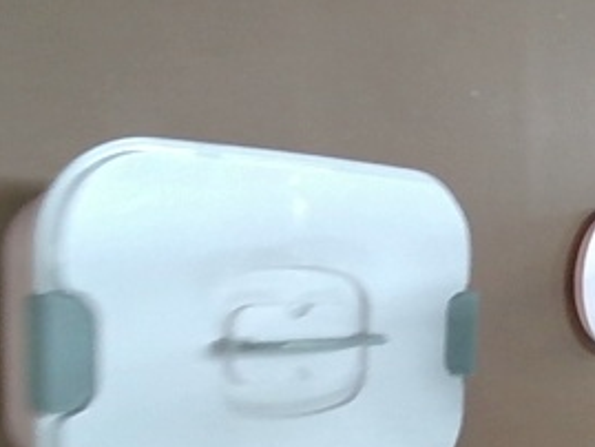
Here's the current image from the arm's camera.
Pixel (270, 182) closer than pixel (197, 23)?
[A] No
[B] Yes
B
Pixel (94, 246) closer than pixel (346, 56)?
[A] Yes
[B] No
A
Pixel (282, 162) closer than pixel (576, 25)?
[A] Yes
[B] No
A
